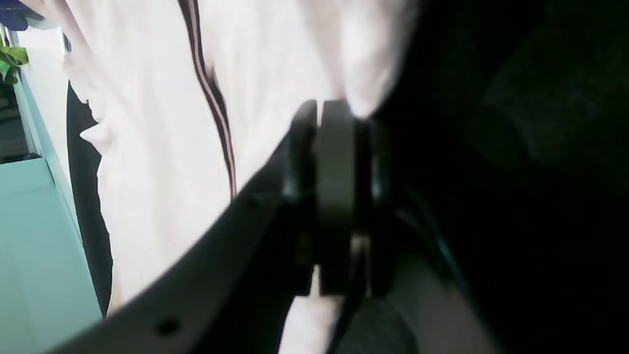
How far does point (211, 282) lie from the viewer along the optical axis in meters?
0.067

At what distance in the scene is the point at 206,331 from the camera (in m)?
0.059

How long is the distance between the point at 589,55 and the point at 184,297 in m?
0.078

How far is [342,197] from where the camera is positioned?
0.089 m

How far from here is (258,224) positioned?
79mm

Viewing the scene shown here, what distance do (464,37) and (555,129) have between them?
2.7 centimetres

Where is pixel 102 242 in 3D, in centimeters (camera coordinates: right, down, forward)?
(-24.9, 7.7, 55.5)

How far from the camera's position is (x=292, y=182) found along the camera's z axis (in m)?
0.089

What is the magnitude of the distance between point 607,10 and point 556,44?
10mm

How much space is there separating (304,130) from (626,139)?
6.2cm

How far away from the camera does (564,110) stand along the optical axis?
0.268ft

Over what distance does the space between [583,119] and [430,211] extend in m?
0.034

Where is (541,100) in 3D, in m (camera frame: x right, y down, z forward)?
(0.045, -0.015, 0.085)

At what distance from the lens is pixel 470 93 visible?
94 millimetres

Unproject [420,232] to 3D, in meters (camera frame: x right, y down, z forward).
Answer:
(0.018, 0.010, 0.076)

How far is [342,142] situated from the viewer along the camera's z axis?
0.310ft

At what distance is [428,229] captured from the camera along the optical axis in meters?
0.074
